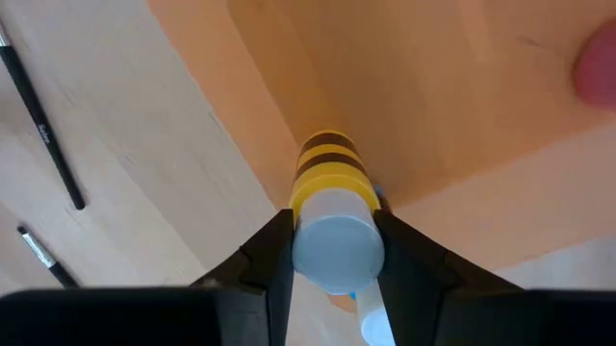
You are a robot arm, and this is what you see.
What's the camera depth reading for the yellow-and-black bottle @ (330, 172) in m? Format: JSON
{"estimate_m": 0.11}
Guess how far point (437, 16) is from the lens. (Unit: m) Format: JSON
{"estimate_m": 0.17}
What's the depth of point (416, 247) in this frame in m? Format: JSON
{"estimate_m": 0.08}
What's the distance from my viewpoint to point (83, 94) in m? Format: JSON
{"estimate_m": 0.19}
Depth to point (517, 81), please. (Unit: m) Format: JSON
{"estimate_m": 0.18}
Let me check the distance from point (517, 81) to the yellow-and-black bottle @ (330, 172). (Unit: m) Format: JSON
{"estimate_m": 0.14}
